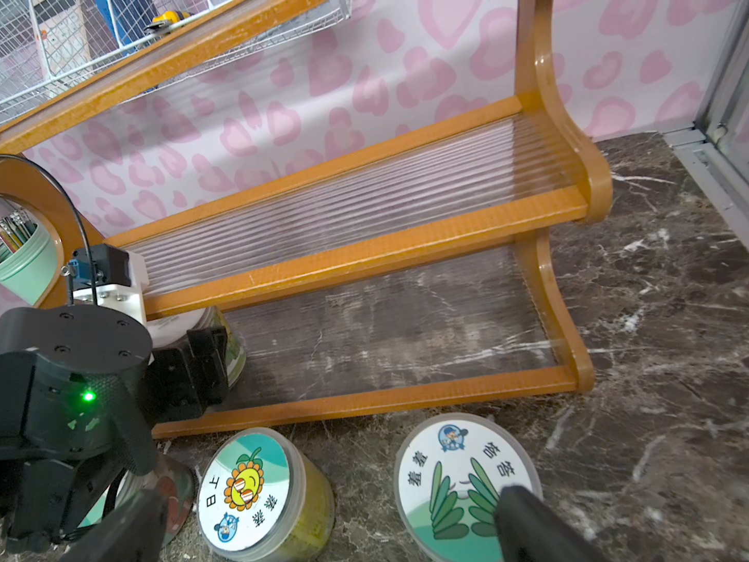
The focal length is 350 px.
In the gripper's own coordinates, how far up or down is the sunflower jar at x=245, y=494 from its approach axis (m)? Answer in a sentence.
The gripper should go 0.139 metres down.

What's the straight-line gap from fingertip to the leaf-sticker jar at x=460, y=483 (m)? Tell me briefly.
Close to 0.151 metres.

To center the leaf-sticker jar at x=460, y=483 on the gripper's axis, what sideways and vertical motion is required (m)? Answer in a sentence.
Go 0.081 metres right and 0.095 metres down.

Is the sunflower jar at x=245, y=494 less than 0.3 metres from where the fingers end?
Yes.

